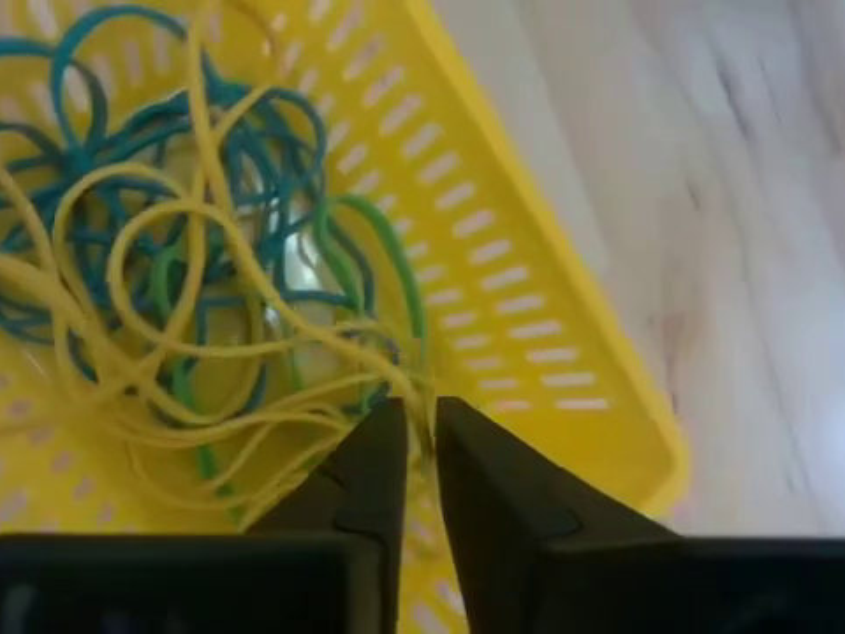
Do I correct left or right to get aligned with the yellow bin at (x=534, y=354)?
right
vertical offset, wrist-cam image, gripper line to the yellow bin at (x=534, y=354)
1 millimeter up
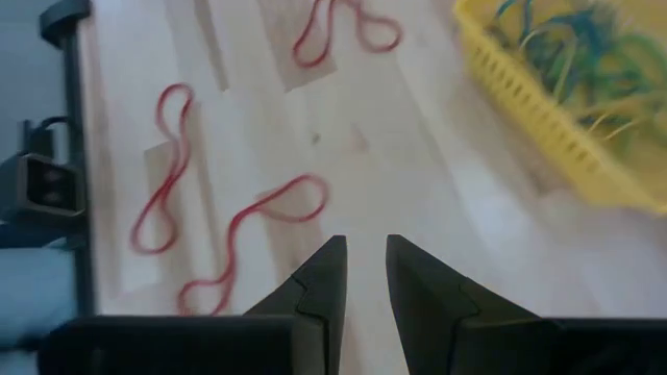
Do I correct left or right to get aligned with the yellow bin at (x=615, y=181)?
right
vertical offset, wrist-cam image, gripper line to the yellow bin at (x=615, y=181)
4 millimeters up
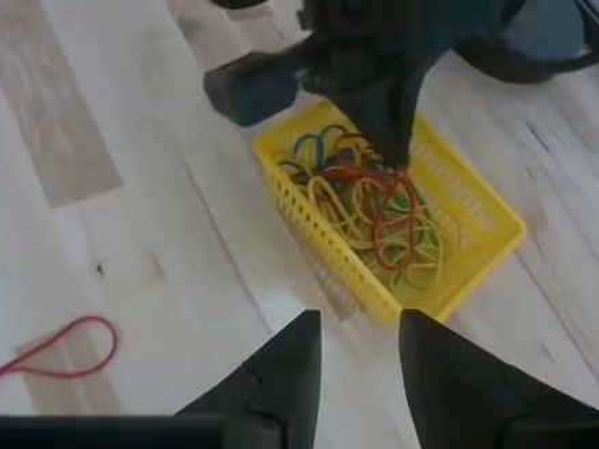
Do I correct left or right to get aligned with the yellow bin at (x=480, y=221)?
right
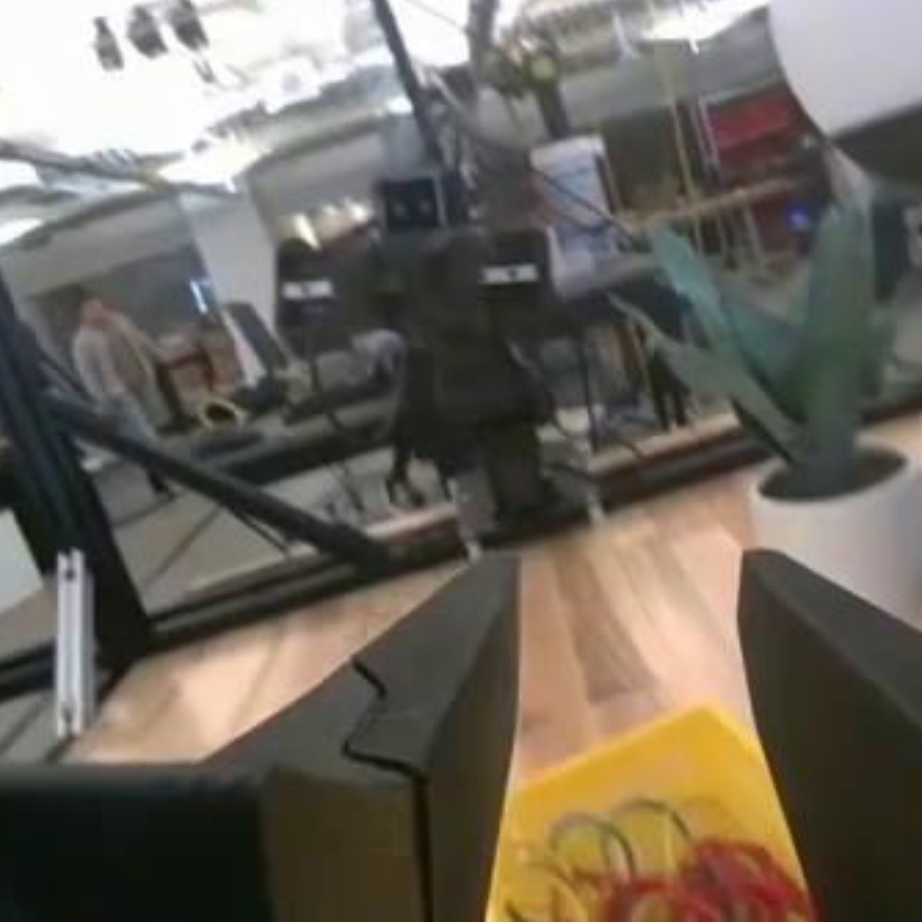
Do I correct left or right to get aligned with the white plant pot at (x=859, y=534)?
right
